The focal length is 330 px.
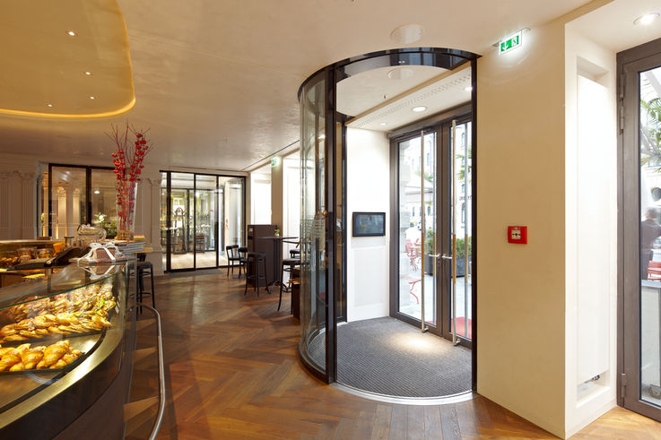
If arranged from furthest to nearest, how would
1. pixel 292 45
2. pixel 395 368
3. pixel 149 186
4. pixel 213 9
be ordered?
pixel 149 186, pixel 395 368, pixel 292 45, pixel 213 9

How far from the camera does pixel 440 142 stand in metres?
4.30

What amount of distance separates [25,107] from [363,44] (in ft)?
17.6

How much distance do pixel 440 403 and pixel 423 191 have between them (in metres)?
2.68

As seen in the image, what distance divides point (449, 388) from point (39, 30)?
16.0ft

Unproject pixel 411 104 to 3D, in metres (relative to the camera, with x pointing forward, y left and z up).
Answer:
(3.92, -0.97, 1.39)

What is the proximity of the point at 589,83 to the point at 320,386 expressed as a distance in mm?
3326

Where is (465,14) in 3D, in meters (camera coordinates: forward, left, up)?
(2.25, -0.93, 1.42)

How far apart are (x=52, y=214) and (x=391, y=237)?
8632 millimetres

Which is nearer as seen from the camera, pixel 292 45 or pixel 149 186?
pixel 292 45

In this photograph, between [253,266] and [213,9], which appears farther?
[253,266]

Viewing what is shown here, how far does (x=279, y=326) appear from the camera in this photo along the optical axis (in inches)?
187

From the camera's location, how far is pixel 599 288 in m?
2.51

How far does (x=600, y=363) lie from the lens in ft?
8.26

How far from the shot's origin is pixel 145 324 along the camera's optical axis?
4.86m

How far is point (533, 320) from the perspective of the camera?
2.45m

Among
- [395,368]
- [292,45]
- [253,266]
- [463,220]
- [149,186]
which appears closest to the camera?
[292,45]

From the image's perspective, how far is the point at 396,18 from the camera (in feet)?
7.55

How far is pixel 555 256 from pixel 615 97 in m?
1.47

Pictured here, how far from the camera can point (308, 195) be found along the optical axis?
3.58m

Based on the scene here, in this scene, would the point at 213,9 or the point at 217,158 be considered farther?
the point at 217,158

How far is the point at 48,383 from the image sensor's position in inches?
53.9

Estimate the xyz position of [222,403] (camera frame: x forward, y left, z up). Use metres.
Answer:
(2.71, 0.90, -1.53)
